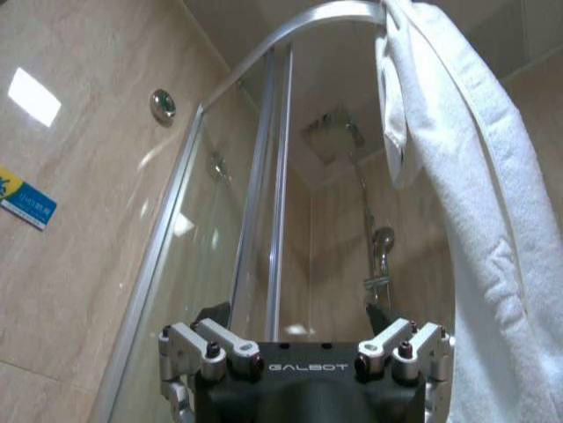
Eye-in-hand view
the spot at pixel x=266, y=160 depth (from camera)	0.69 m.
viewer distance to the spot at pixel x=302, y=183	1.63 m.
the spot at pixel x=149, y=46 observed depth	1.06 m.
